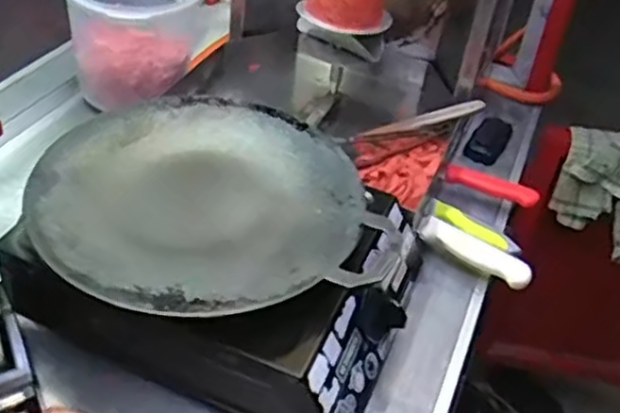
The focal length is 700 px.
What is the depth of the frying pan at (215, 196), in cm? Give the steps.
Endpoints: (26, 237), (409, 237)
True size ≈ 39.8 cm
Size in the image = 409 − 26 = 383 px
Depth = focal length × true size ÷ size in the image = 700 × 39.8 ÷ 383 = 72.7 cm
